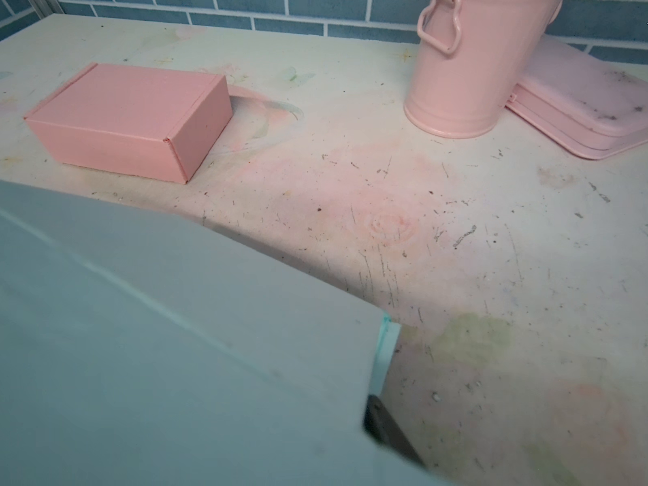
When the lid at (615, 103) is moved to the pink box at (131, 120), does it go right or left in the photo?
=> left
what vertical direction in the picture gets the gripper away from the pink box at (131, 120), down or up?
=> down
